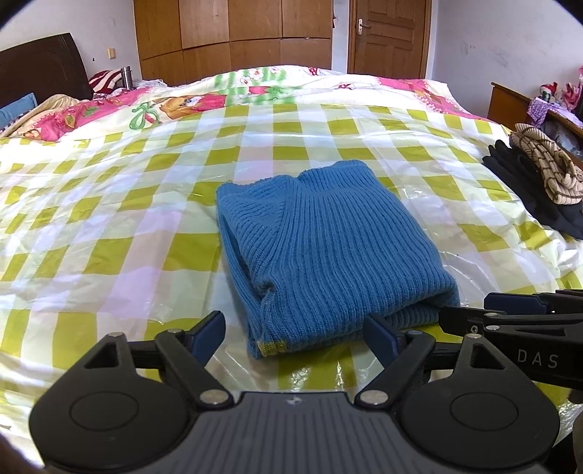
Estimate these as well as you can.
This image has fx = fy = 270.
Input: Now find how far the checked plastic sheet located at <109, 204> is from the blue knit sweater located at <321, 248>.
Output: 32.0 centimetres
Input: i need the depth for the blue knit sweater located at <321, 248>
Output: 21.3 centimetres
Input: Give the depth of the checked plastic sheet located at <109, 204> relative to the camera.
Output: 32.8 centimetres
